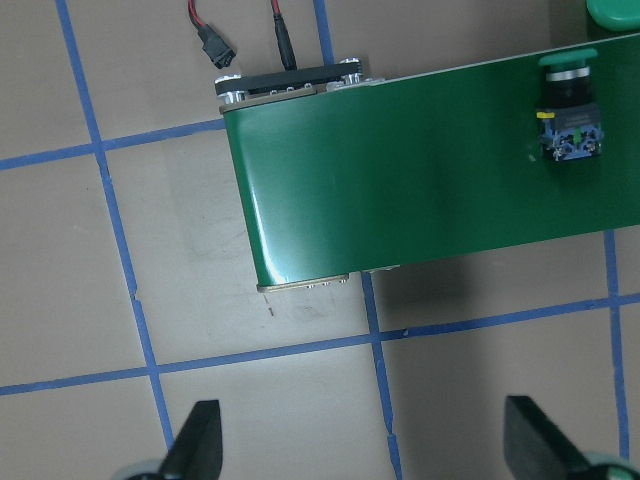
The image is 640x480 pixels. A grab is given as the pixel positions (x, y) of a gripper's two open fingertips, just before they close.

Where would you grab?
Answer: [[511, 126], [619, 100]]

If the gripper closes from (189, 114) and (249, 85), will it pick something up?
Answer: No

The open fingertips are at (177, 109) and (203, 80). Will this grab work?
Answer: No

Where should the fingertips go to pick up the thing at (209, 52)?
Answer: [[198, 63], [230, 30]]

